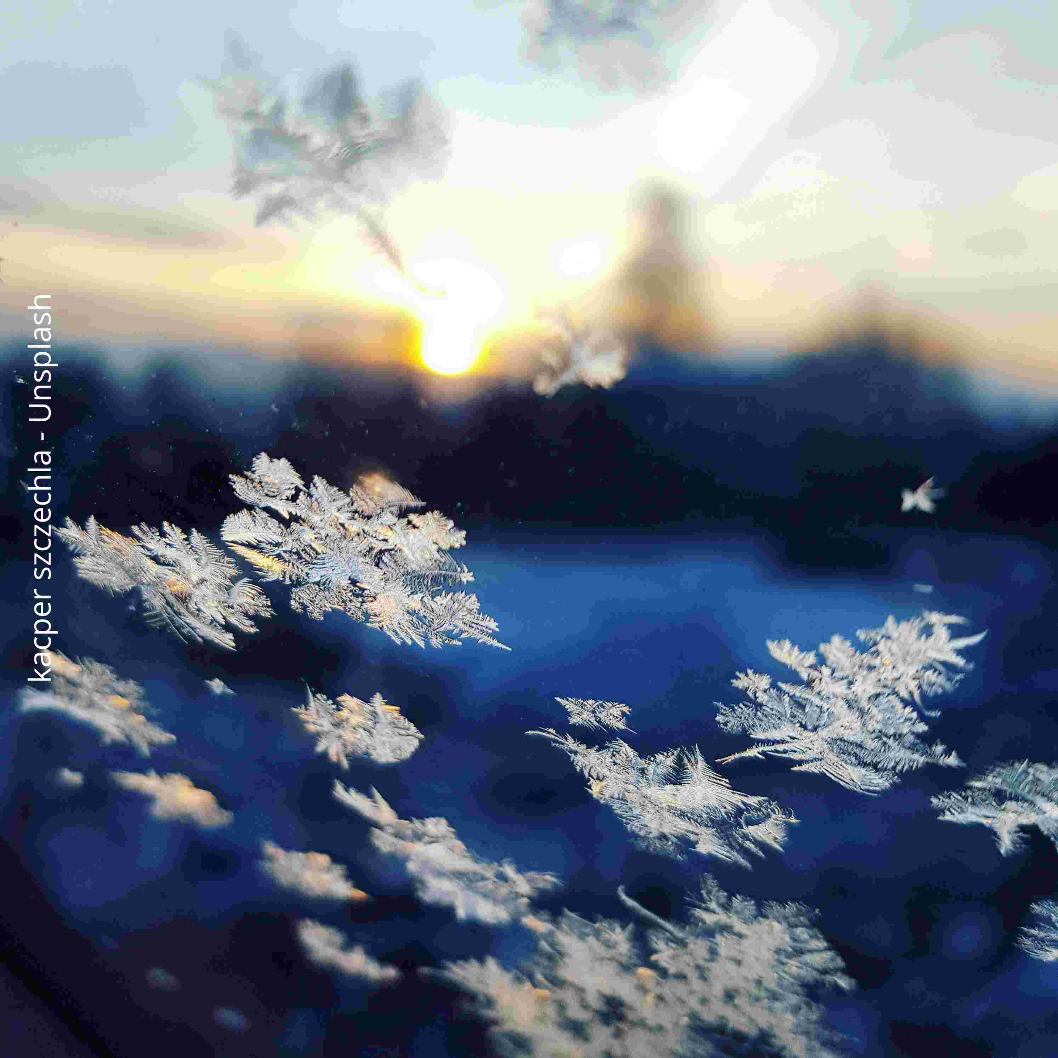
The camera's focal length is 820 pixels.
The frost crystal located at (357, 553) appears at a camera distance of 56 millimeters.
